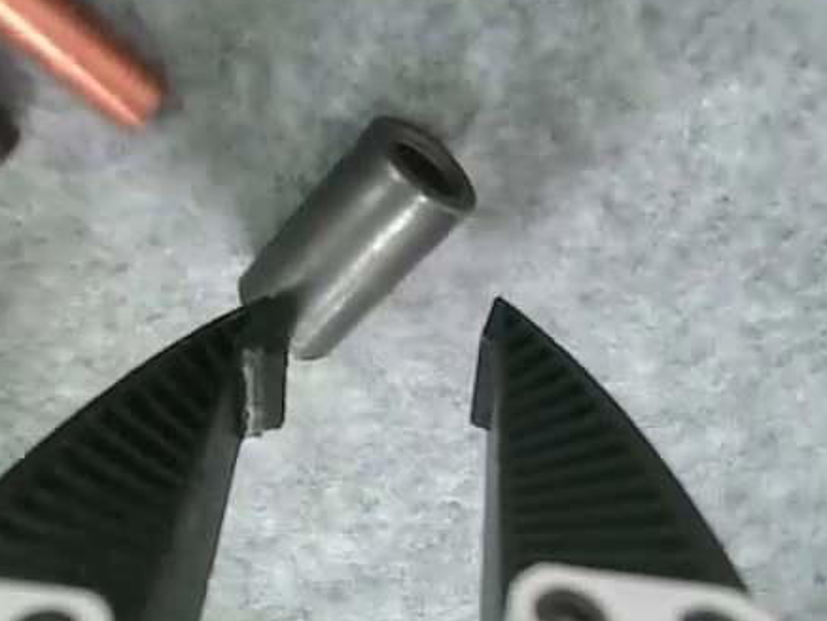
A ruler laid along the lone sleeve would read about 3 cm.
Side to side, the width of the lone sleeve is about 2 cm.
